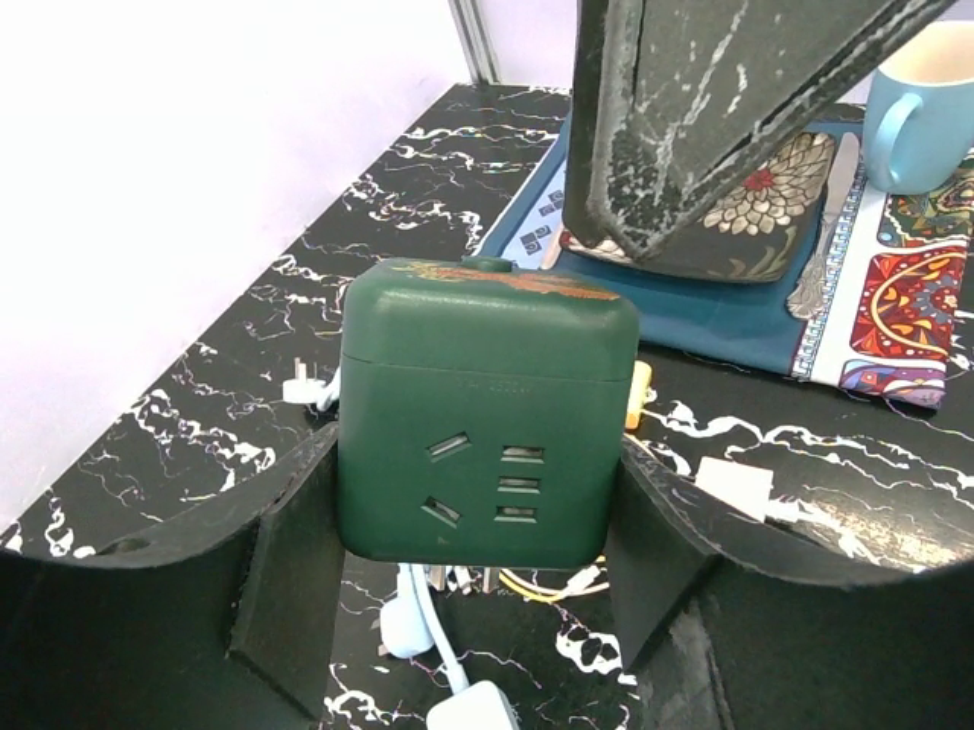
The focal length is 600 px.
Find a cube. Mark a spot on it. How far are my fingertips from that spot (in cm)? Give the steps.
Where the fingertips would meet: at (481, 447), depth ≈ 14.9 cm
Cube: at (487, 411), depth ≈ 11.1 cm
Ahead = object depth - fingertip depth = 11.1 - 14.9 = -3.8 cm
Right of the fingertips ≈ 0.2 cm
Down from the fingertips ≈ -1.2 cm
Straight-line distance = sqrt(ahead^2 + right^2 + down^2) = sqrt((-3.8)^2 + 0.2^2 + (-1.2)^2) = 4.0 cm
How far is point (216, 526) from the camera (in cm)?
8.5
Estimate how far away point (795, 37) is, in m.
0.078
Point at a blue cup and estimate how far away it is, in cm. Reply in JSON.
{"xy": [929, 92], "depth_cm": 40.6}
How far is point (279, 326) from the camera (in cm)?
61.9
